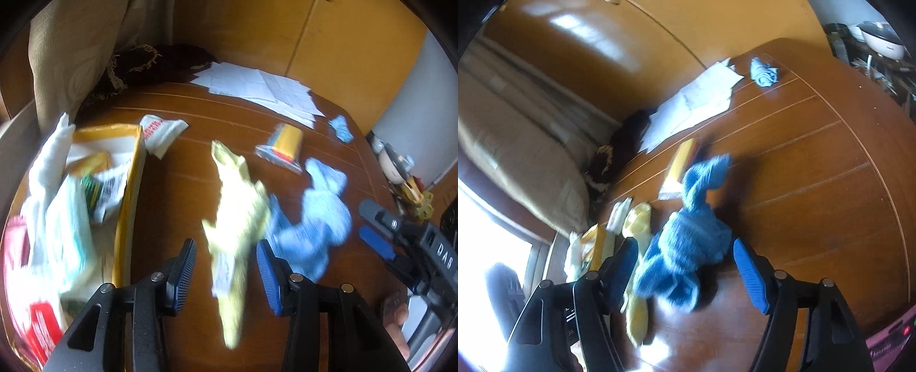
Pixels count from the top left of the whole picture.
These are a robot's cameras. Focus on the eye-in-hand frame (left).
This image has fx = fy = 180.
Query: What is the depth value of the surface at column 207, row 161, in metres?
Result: 0.220
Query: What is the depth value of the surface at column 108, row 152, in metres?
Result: 0.183
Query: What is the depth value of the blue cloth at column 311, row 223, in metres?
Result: 0.153
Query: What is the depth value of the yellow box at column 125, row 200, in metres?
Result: 0.124
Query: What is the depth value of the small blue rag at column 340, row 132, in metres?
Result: 0.331
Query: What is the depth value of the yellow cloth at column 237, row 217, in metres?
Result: 0.158
